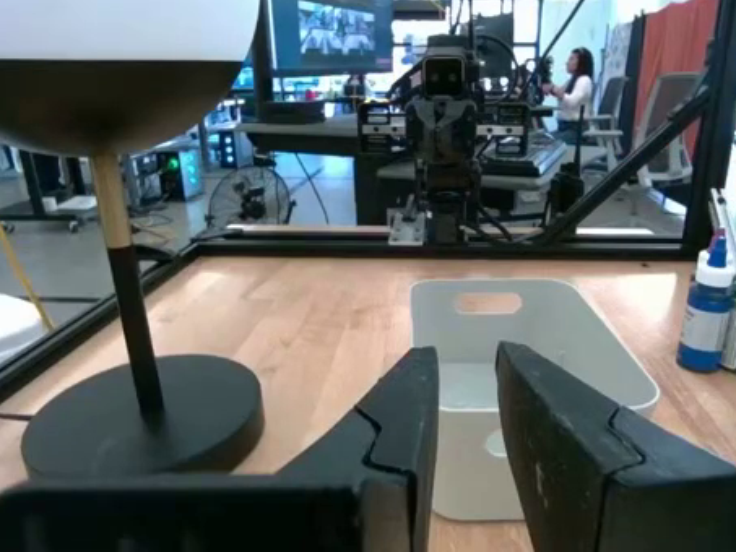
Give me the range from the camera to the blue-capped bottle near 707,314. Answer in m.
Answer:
0.427 m.
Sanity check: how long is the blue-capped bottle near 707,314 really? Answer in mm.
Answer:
116 mm.
